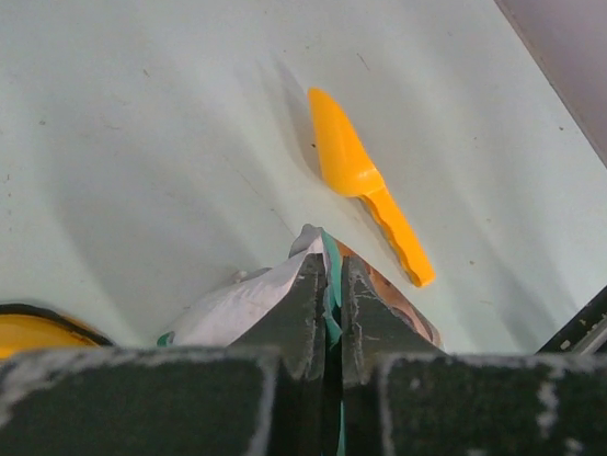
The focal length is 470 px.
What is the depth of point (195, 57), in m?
0.491
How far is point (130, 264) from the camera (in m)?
0.415
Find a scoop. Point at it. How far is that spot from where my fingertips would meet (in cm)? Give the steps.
Where the fingertips would meet: pixel (337, 268), depth: about 14.9 cm
Scoop: pixel (354, 179), depth: about 46.0 cm
Forward = object depth - fingertip depth = 46.0 - 14.9 = 31.1 cm
Right of the fingertips: about 1.3 cm
Down from the fingertips: about -4.7 cm
Total distance = sqrt(forward^2 + right^2 + down^2) = sqrt(31.1^2 + 1.3^2 + (-4.7)^2) = 31.5 cm
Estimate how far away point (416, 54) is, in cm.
59.0
